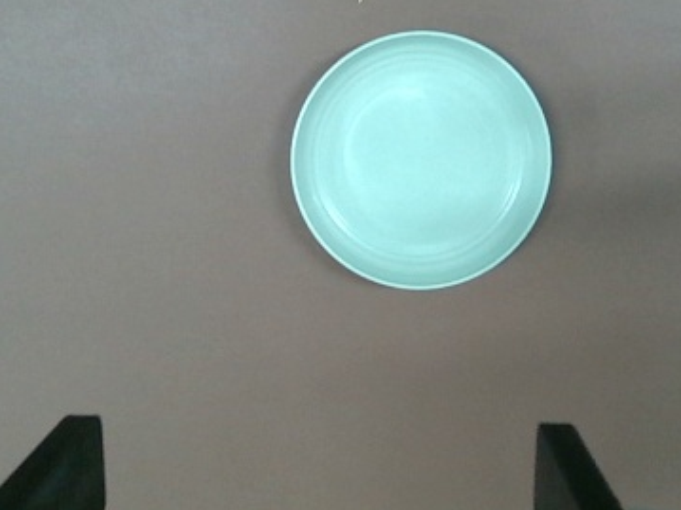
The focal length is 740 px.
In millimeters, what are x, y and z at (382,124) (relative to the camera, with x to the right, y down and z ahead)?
(31, -95, 529)

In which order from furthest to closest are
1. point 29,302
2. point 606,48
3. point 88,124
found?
point 29,302 → point 88,124 → point 606,48

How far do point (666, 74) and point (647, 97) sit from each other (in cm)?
2.0

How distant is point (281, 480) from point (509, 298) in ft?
0.76

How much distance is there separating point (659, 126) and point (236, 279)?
1.087 feet

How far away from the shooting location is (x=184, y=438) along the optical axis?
1.961 ft

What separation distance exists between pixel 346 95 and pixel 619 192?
0.693 feet

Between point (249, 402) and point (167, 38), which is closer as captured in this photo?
point (167, 38)

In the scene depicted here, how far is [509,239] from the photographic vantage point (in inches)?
20.82

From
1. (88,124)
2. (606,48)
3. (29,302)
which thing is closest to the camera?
(606,48)

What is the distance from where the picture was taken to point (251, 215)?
0.55 m

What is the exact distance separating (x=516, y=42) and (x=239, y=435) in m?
0.37

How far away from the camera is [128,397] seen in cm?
59.2

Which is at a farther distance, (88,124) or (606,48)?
(88,124)

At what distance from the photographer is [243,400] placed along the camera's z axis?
1.929ft

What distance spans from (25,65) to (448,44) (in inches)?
12.13

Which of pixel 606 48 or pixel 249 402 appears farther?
pixel 249 402

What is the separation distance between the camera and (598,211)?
0.53 m

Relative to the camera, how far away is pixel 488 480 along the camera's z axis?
1.931ft

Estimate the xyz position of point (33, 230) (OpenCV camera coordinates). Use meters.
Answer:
(-0.233, -0.020, 0.565)

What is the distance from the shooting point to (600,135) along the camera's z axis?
1.706ft

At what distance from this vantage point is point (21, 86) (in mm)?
539

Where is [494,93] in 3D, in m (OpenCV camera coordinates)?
(0.109, -0.115, 0.513)
